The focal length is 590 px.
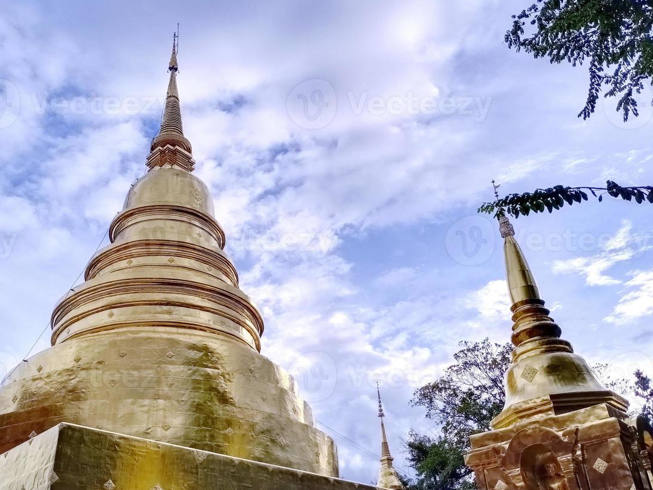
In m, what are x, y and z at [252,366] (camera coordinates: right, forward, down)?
(-1.52, 11.99, 2.52)

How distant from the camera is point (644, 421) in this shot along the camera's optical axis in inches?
362

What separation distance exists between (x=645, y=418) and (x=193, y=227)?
11.4 m

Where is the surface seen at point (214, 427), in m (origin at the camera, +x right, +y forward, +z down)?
(-2.02, 10.41, 3.29)

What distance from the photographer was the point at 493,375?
24378mm

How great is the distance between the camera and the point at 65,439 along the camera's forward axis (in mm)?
7748

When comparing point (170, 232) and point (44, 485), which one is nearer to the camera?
point (44, 485)

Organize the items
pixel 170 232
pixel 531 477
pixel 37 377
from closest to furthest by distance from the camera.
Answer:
pixel 531 477 < pixel 37 377 < pixel 170 232

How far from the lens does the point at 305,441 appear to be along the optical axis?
11796mm

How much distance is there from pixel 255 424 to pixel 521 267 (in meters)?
6.09

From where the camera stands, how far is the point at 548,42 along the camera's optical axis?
865 cm

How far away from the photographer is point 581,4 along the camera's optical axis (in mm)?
7617

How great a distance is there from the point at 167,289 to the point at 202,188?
16.6ft

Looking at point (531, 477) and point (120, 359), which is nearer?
point (531, 477)

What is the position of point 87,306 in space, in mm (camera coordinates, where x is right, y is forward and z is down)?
(-5470, 13190, 1399)

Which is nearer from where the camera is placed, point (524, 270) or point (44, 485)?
point (44, 485)

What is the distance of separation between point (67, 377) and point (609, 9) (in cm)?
1044

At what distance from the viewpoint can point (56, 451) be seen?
24.8 ft

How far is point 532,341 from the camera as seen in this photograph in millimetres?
10706

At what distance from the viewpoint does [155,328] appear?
12282 millimetres

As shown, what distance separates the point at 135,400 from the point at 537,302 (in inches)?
304

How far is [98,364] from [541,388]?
25.8 feet

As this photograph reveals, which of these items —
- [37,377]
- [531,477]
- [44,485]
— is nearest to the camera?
[44,485]
